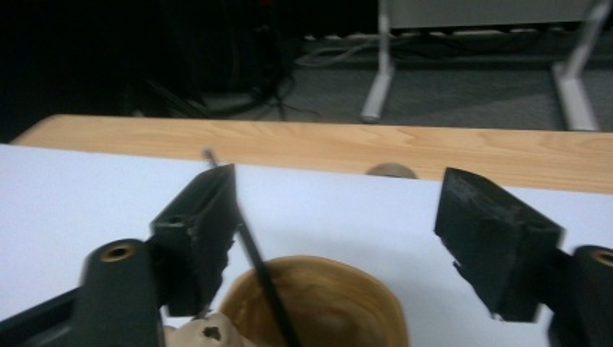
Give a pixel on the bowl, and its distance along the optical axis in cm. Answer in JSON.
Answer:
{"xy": [318, 304], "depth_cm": 14.9}

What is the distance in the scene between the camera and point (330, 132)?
360 mm

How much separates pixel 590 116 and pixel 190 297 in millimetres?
1510

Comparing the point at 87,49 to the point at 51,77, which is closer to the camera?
the point at 51,77

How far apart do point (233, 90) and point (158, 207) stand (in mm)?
1319

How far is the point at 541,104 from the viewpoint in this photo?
4.184 feet

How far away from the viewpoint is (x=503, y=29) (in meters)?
1.681

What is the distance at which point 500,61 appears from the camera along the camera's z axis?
61.03 inches

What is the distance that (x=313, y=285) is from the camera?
14.7 centimetres

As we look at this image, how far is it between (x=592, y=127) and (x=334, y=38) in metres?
1.444

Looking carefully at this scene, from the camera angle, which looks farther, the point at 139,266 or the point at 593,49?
the point at 593,49

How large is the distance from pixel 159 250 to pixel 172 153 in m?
0.340

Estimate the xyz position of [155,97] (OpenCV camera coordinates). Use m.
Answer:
(-0.671, -0.344, 1.402)

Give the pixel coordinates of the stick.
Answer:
[252, 250]

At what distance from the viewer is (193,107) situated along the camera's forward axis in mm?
1464

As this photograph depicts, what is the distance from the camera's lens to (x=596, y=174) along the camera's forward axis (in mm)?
258

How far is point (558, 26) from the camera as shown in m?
1.590

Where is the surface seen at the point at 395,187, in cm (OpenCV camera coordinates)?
(7.5, 1.1, 26.0)

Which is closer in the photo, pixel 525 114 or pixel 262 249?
pixel 262 249
